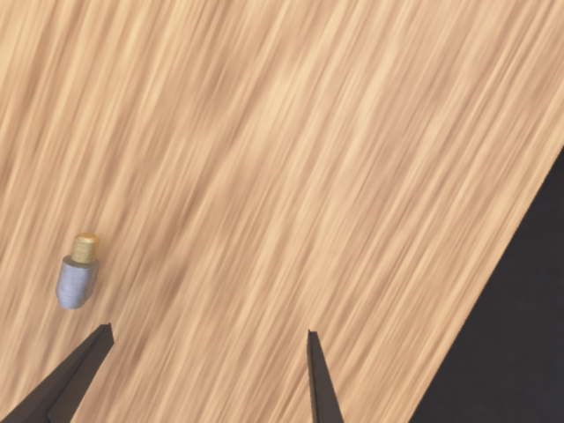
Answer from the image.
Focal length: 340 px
Input: Camera-to-point (135, 17) range?
Output: around 6.4 in
Input: Report the depth value at the plug near (78, 272).
Output: around 6.5 in
Input: Depth of point (390, 71) from the viewer?
Output: around 6.8 in
Input: How much distance separates the camera from point (393, 308)?
Output: around 7.7 in
Input: How far away from the viewer does point (340, 203) sit?
Output: around 7.2 in
